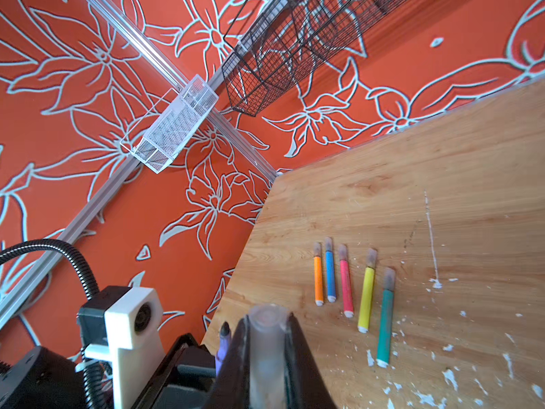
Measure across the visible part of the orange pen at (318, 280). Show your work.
True span ≈ 13.7 cm
Endpoints: (317, 242), (319, 305)
Apparent span = √((319 - 317)² + (305 - 242)²) = 63 px
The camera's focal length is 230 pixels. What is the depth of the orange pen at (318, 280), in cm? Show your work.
Distance = focal length · true span / apparent span = 230 · 13.7 / 63 = 50.0 cm
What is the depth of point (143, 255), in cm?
63.7
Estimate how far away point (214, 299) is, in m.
0.74
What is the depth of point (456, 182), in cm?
39.6
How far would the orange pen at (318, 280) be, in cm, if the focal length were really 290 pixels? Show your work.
Distance = focal length · true span / apparent span = 290 · 13.7 / 63 = 63.1 cm
